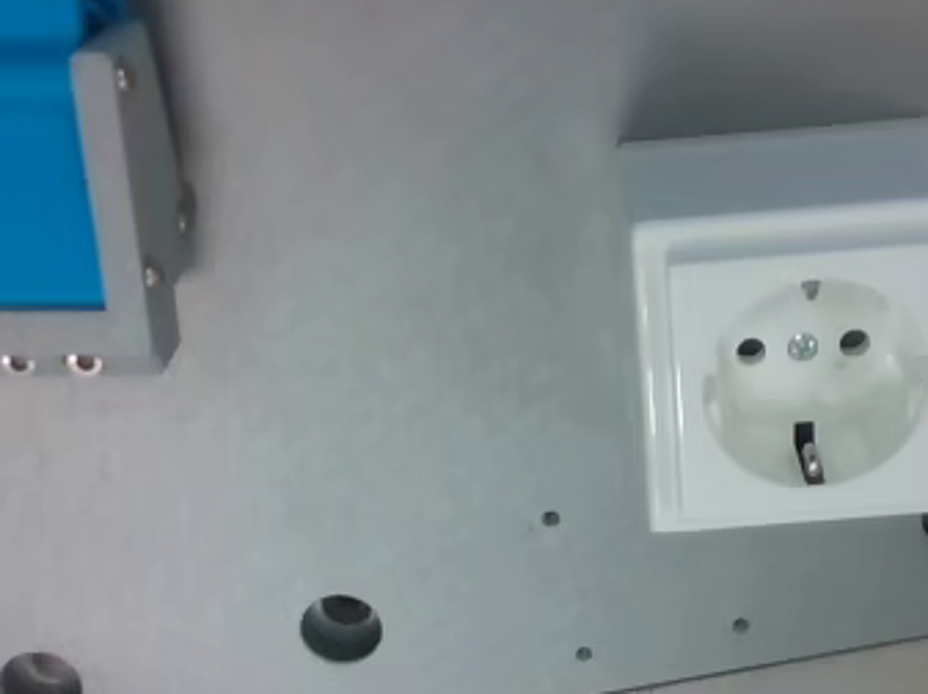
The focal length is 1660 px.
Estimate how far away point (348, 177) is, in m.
0.326
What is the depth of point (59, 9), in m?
0.281
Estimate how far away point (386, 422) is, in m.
0.352
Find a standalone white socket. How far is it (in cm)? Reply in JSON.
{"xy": [816, 260], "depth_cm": 28.1}
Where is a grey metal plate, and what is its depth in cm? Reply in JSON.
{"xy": [417, 31], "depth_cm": 31.3}
